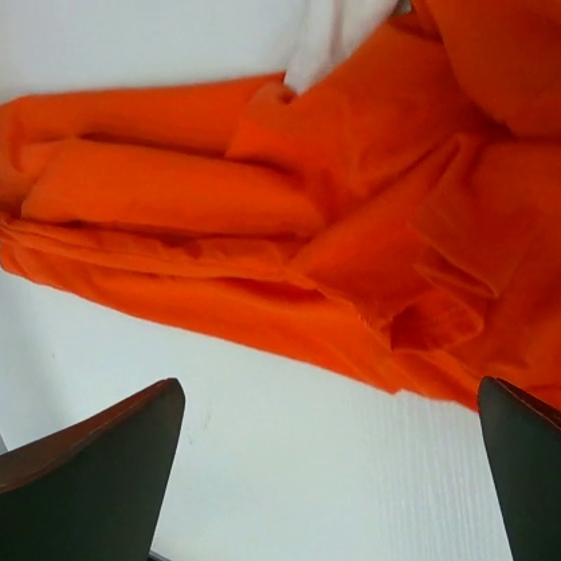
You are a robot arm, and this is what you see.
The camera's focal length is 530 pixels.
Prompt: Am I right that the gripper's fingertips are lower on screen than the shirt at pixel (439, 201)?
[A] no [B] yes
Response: B

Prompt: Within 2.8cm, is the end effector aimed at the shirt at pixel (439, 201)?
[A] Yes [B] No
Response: B

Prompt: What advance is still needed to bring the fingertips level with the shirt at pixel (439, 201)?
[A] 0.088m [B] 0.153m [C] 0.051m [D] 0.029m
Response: A

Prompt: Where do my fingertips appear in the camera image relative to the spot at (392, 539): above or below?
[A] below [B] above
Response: B

